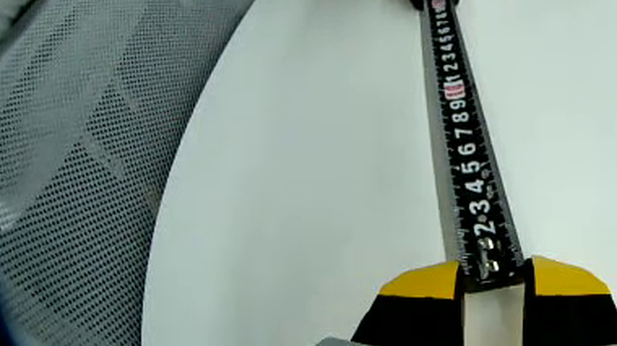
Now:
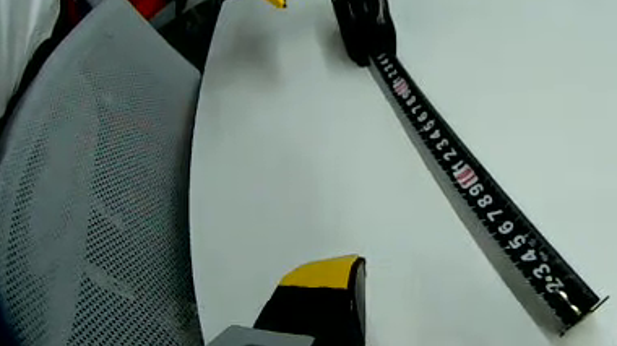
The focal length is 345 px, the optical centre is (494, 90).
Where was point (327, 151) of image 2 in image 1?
[344, 90]
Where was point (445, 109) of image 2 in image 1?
[490, 80]
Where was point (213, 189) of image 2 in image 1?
[223, 96]
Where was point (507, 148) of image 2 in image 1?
[544, 147]
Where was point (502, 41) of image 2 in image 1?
[584, 23]
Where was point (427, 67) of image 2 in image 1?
[489, 29]
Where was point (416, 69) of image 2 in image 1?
[476, 27]
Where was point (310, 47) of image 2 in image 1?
out of view
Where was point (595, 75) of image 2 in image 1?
out of view
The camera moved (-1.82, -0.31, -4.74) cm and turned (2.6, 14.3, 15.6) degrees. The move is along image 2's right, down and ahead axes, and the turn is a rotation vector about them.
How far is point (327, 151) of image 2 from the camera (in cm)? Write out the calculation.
Match in image 1: (344, 90)
Lens distortion: too large to triangulate
Estimated depth ≈ 21.7 cm
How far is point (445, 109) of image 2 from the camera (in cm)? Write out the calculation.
Match in image 1: (490, 80)
Lens distortion: small
Without the rotation = (490, 80) rotated by (-2.6, -14.3, -15.6) degrees = (402, 109)
Parallax in x = 402 - 445 = -43 px
Pixels from centre = 402 - 494 = -92 px
Depth = (focal length × move right - pixels from centre × move ahead) / parallax = (345 × (-1.82) - (-92) × (-4.74)) / (-43) = (-627.9 - 436.08) / (-43) = -1063.98 / (-43) = 24.7 cm
